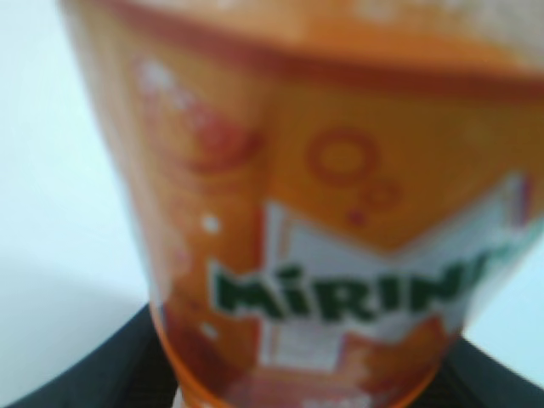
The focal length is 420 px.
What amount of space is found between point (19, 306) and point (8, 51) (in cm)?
21.4

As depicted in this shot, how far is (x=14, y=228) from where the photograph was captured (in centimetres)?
20.0

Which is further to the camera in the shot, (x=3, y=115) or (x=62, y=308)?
(x=3, y=115)

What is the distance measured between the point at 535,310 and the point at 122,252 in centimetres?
18.9

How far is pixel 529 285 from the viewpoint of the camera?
0.651 feet

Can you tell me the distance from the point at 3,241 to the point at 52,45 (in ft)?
0.595

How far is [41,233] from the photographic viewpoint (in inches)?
7.85

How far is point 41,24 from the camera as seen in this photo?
0.333 metres

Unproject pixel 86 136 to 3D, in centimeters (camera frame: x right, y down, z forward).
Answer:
(-11.0, -3.2, 24.9)

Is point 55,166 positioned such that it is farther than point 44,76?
No

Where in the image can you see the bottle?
(324, 213)

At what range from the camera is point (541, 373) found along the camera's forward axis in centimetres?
17.0

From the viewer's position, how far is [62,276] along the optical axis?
0.185 metres

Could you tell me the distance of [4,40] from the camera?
0.312m

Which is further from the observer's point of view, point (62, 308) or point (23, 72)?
point (23, 72)

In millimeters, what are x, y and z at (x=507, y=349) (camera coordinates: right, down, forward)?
(98, 67, 176)

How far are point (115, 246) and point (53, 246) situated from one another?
0.027m

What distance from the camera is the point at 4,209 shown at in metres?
0.207
